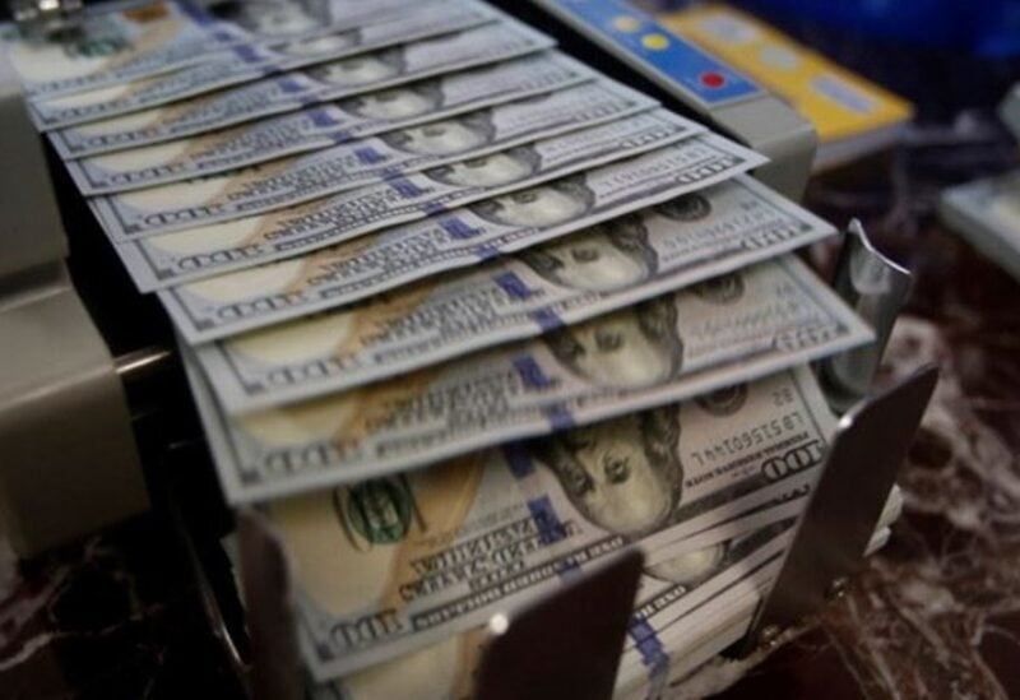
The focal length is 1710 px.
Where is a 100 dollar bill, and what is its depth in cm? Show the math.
Position in the image: (528, 385)
Endpoints: (217, 462), (844, 309)
Size in pixels = √((844 − 217)² + (462 − 309)²) = 645 px
True size ≈ 14.9 cm
Distance = focal length × true size ÷ size in pixels = 1710 × 14.9 ÷ 645 = 39.5 cm
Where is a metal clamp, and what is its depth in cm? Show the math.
Position in the image: (838, 513)
Endpoints: (749, 653), (930, 365)
Size in pixels = √((930 − 749)² + (653 − 365)²) = 340 px
True size ≈ 7.9 cm
Distance = focal length × true size ÷ size in pixels = 1710 × 7.9 ÷ 340 = 39.7 cm
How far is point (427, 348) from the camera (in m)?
0.391
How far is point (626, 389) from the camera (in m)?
0.397
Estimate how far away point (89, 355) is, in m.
0.400
